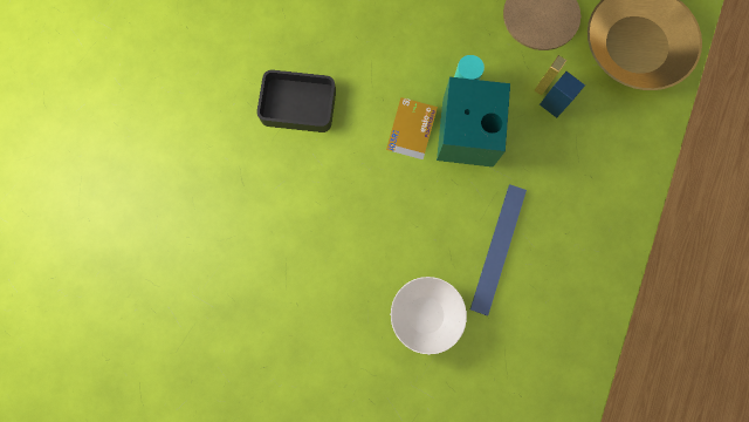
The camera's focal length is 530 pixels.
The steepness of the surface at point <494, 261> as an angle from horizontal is 0 degrees.
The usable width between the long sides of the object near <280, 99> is 2.4 in.
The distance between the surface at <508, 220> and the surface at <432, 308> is 5.7 in.
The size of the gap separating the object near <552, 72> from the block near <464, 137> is 2.0 in.
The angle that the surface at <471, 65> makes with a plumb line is 90 degrees.
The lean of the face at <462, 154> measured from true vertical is 0 degrees.
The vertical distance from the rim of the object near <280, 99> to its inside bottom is 0.7 in.
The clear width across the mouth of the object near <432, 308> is 3.3 in.
